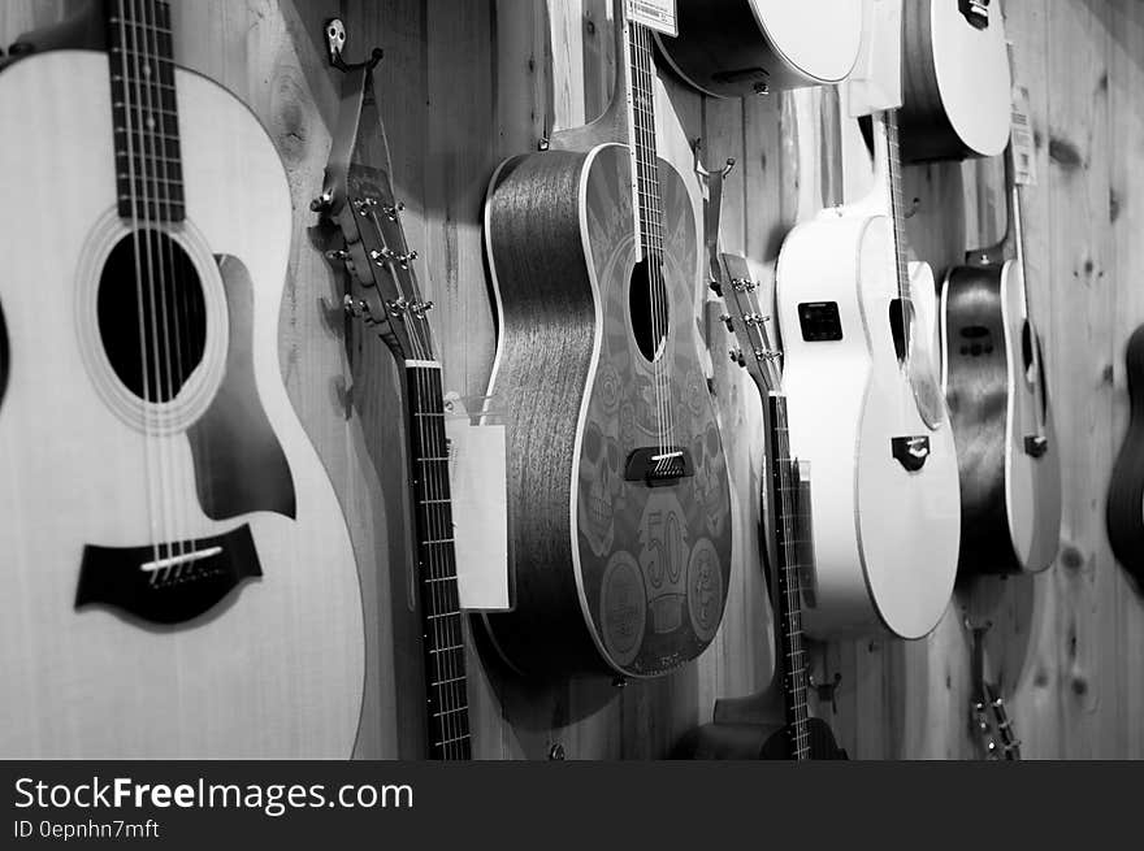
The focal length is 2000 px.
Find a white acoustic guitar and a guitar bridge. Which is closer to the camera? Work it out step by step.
White acoustic guitar: pixel (870, 412), depth ≈ 223.0 cm
Guitar bridge: pixel (658, 465), depth ≈ 189.8 cm
Depths: 189.8 < 223.0
Closer to the camera: guitar bridge
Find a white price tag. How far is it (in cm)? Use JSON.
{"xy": [1022, 139], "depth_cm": 285.8}
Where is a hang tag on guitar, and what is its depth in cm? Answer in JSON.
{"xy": [479, 513], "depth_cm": 175.1}
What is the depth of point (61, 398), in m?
1.438
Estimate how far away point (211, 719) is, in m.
1.509
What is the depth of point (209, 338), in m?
1.524
